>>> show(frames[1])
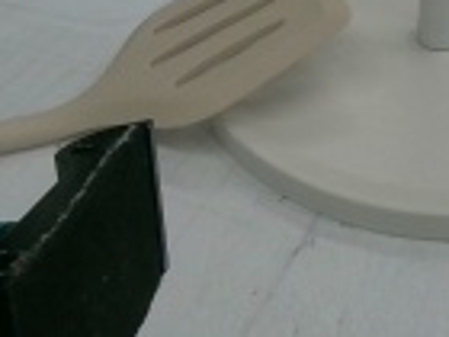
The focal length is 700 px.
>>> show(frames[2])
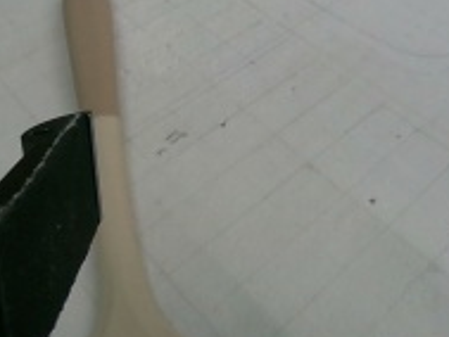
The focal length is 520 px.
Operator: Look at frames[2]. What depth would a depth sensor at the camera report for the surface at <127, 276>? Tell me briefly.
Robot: About 18.2 cm from the camera.
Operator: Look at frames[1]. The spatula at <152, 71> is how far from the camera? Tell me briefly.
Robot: Around 27.9 cm.
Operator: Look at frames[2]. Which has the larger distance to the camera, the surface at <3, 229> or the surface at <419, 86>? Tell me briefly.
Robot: The surface at <419, 86> is further.
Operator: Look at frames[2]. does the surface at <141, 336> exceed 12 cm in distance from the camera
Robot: Yes
